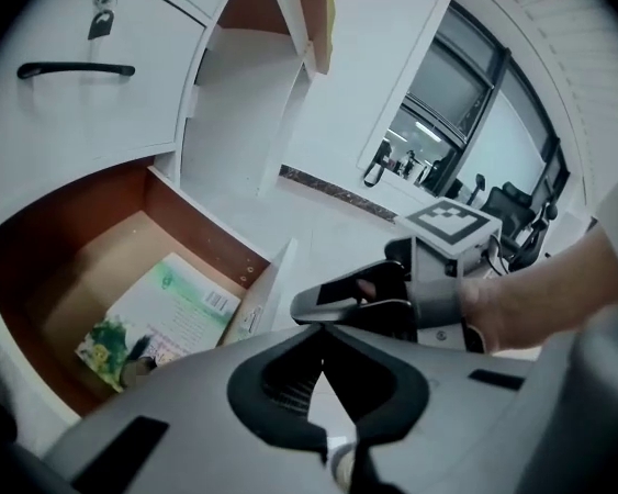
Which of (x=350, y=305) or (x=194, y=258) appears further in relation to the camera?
(x=194, y=258)

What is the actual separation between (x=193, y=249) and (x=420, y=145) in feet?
6.470

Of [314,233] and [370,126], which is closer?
[314,233]

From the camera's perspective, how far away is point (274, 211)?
2.425ft

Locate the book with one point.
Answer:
(161,320)

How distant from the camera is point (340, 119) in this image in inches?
39.00

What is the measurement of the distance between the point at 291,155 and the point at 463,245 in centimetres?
130.6

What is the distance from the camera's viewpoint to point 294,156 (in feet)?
3.810

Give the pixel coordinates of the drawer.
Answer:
[35, 260]

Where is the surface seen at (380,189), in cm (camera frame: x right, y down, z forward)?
(58.6, -47.8, 125.2)

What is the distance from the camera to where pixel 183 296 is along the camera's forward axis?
216mm

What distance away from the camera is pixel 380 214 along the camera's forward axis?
1364mm

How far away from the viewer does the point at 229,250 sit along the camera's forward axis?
26.9cm

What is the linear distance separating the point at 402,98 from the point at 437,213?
1415mm

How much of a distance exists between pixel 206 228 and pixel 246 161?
557 mm

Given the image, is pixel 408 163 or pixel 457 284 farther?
pixel 408 163

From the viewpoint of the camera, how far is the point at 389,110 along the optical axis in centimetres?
91.7

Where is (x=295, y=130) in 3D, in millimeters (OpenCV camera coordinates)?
(-104, -851, 1055)

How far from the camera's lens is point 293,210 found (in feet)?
2.698
